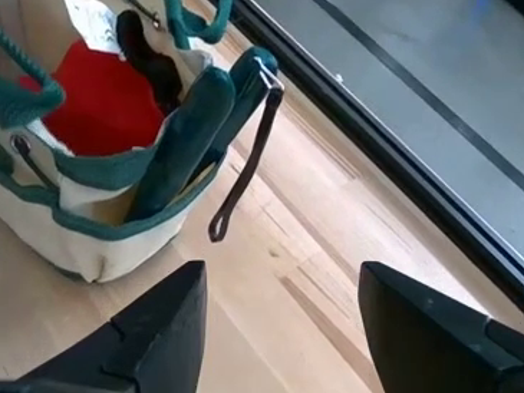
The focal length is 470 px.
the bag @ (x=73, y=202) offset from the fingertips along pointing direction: 8.5 centimetres
